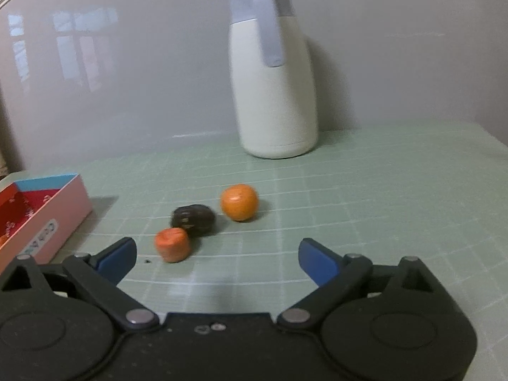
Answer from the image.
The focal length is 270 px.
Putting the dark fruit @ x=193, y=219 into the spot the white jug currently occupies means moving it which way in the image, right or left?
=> right
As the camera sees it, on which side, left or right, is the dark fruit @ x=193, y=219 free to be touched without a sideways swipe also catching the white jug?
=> left
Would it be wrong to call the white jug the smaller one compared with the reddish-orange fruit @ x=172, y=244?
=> yes
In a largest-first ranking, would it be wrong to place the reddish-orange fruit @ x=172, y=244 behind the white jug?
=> no
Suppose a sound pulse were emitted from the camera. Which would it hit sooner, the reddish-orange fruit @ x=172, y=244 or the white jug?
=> the reddish-orange fruit
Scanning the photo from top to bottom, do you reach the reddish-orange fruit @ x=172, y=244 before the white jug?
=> no
